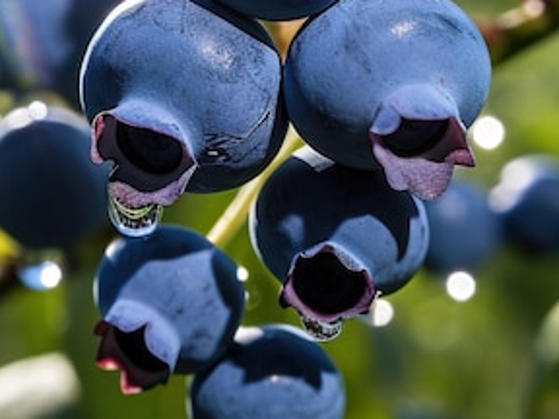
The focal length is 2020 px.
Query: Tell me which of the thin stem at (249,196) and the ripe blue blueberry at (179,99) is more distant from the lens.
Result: the thin stem
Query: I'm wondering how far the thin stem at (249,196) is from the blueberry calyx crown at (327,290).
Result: about 2.1 centimetres
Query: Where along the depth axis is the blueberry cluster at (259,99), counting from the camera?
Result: about 14.6 centimetres
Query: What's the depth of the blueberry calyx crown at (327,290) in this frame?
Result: about 14.8 centimetres
